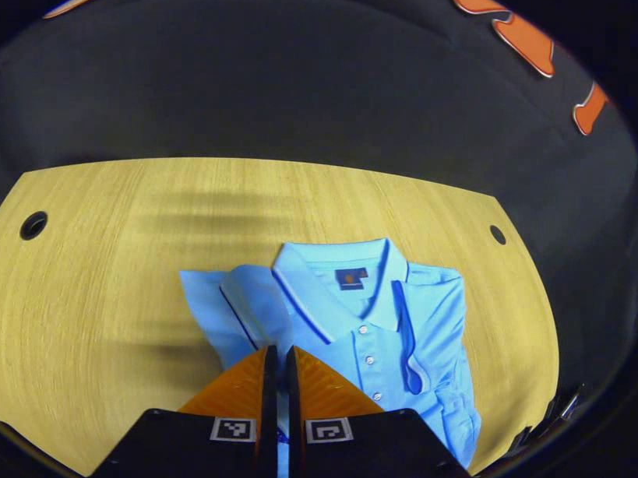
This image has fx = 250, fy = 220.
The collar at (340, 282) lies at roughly 28 cm from the camera.
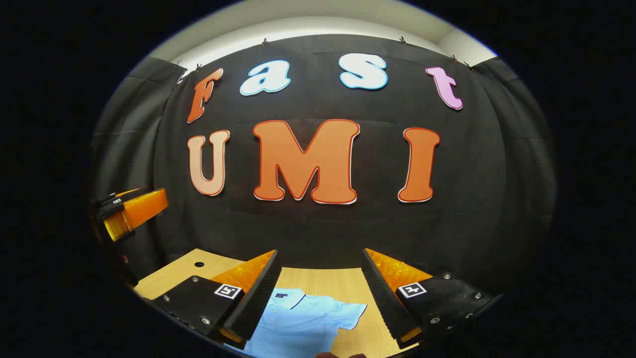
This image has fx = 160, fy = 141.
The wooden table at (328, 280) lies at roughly 51 cm from the camera.
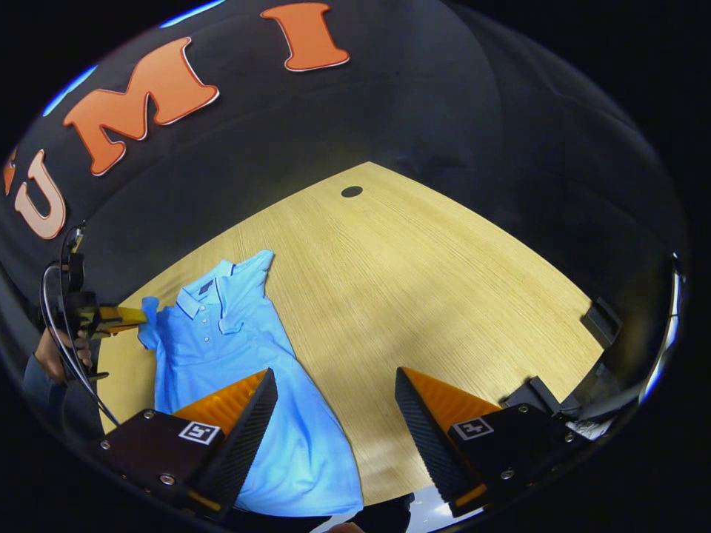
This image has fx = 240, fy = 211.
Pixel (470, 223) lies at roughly 37 cm from the camera.
